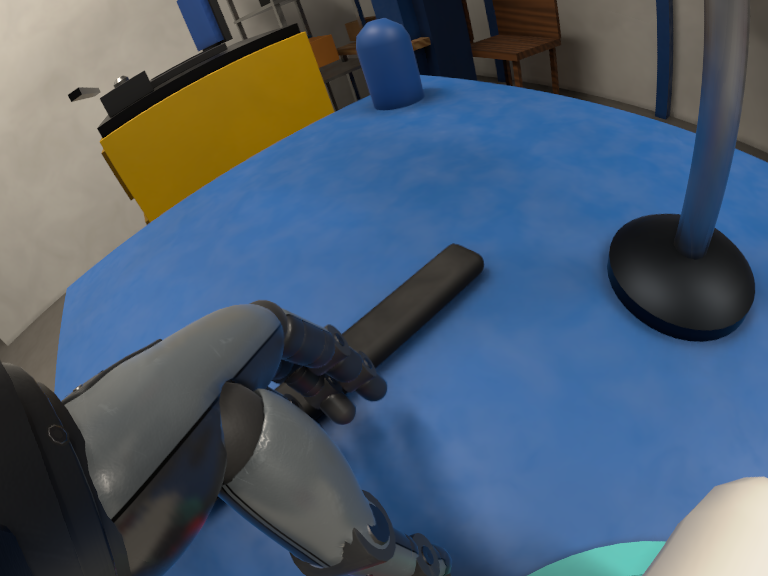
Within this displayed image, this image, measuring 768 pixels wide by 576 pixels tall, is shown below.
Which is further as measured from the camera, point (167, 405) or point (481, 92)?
point (481, 92)

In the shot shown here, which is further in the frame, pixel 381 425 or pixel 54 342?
pixel 54 342

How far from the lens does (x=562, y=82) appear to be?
7.953 feet

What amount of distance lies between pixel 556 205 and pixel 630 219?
6.8 centimetres

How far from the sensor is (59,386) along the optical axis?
0.333 m

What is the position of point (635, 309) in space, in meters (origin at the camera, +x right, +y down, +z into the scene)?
(0.164, 0.014, 0.219)

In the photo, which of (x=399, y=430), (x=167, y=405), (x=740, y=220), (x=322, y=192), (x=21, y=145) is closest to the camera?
(x=167, y=405)

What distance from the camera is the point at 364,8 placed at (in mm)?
2763

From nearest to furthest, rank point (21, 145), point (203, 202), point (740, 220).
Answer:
point (740, 220) < point (203, 202) < point (21, 145)

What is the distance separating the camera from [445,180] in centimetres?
39.4

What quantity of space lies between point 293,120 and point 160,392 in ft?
3.384

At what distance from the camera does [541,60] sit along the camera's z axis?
8.000 ft

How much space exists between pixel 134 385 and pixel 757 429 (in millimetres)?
279

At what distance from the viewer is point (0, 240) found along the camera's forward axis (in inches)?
73.86

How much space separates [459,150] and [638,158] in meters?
0.207

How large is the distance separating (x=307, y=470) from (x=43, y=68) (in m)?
3.099

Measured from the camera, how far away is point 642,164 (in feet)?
1.090

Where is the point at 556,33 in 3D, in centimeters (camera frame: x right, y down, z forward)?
(95.5, -141.0, 170.8)

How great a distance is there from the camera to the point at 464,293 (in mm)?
279

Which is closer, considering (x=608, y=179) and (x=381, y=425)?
(x=381, y=425)

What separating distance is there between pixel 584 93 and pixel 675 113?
0.705m

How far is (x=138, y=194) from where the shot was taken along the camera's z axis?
80.6cm

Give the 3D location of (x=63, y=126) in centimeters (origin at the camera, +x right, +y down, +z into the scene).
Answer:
(-219.7, -110.7, 189.2)
